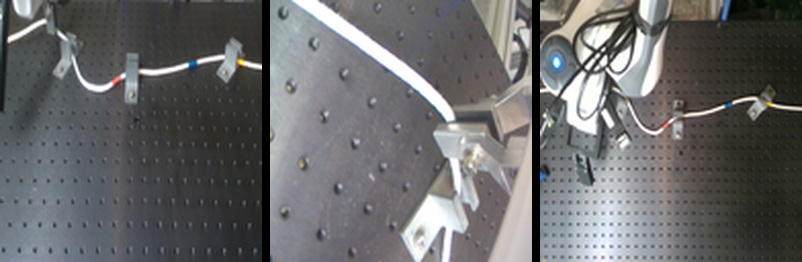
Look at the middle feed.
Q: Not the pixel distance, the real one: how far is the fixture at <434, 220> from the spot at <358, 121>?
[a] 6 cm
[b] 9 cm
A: [b]
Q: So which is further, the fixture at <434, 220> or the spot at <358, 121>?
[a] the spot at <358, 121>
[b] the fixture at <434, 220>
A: [b]
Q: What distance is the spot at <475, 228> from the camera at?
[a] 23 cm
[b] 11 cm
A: [a]
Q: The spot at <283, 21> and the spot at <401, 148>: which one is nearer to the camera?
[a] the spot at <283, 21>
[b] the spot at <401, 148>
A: [a]
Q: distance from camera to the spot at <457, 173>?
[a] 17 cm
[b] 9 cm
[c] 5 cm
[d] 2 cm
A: [a]
